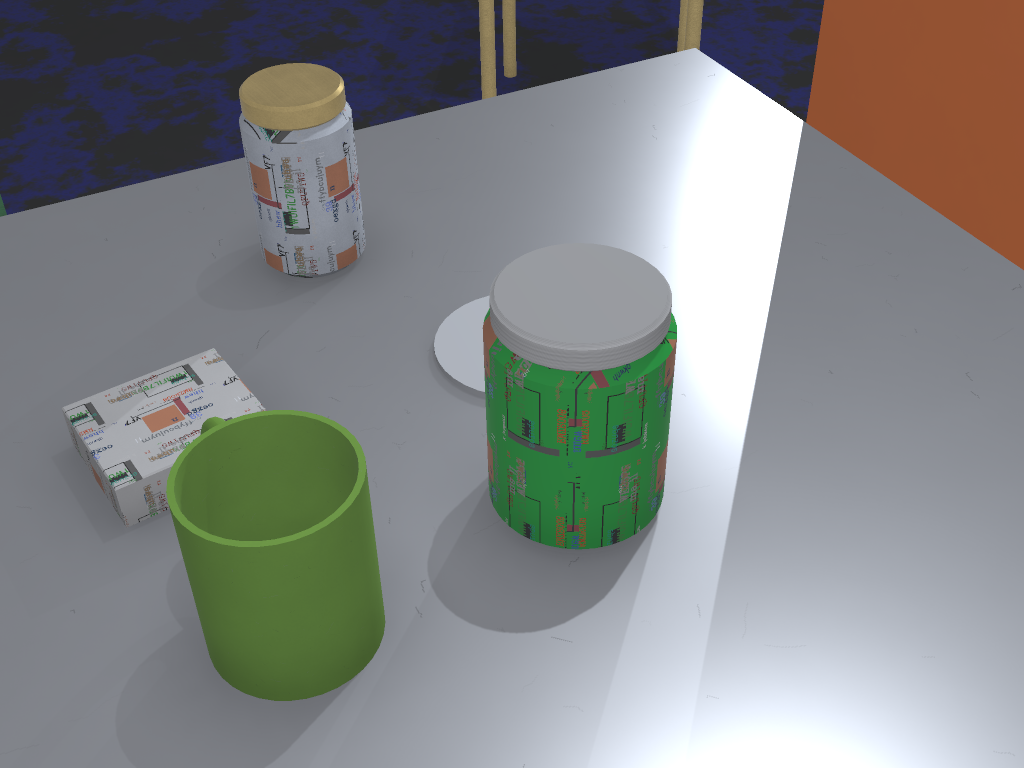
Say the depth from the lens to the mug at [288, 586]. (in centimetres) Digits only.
48.4
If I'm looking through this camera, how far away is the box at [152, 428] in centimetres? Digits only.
62.4
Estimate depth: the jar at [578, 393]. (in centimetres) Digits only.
52.3
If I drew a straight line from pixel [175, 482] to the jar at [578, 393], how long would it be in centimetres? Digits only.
16.9
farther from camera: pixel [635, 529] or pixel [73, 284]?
pixel [73, 284]
